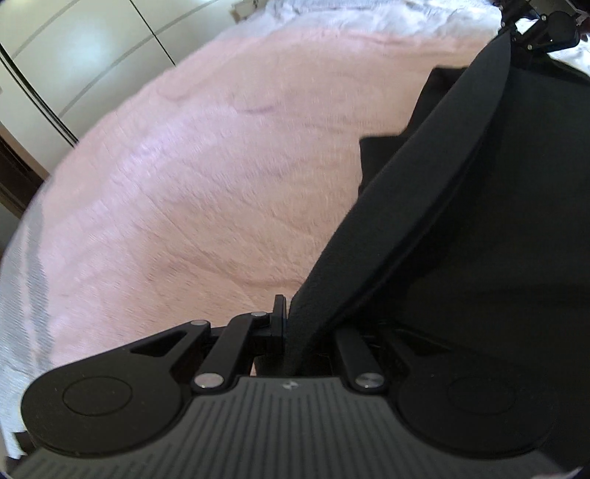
Of point 169,46 and point 355,341, the one farther from the camera is point 169,46.
Of point 135,47 and point 274,277, the one farther from the camera is point 135,47.
In camera coordinates, point 175,139 has a depth of 43.8 centimetres.
The depth of point 132,136 is 55.4 centimetres.
The actual distance between point 191,11 and point 175,139 is close to 172.2 centimetres.
The camera sees point 191,11 at a depth of 133.9 centimetres.
The distance separating point 169,46 and point 135,47 is roughly 24.4 centimetres.
